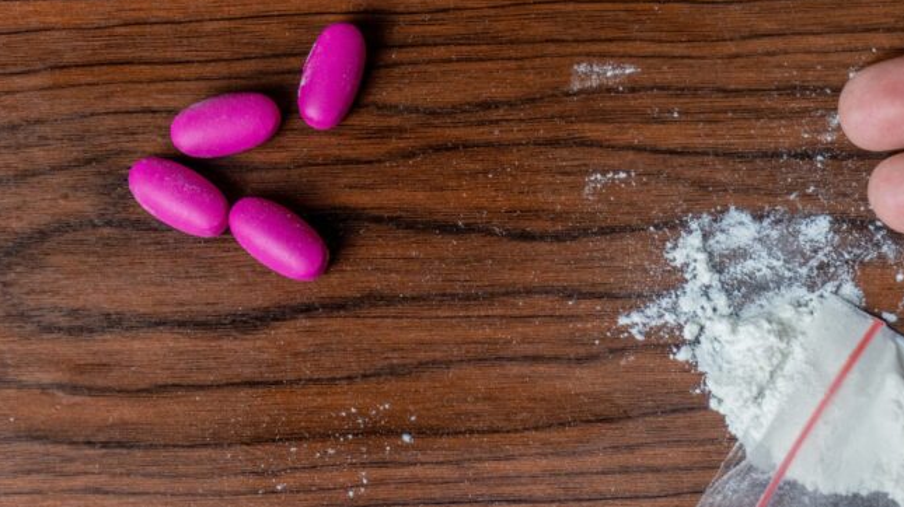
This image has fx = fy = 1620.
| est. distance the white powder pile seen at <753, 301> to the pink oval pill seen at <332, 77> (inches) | 3.4 |
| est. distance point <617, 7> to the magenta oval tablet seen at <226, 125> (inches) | 2.9 |
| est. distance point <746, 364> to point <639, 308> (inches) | 0.9 |
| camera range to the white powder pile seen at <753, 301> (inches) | 11.5 |
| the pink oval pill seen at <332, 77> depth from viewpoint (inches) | 11.3 |
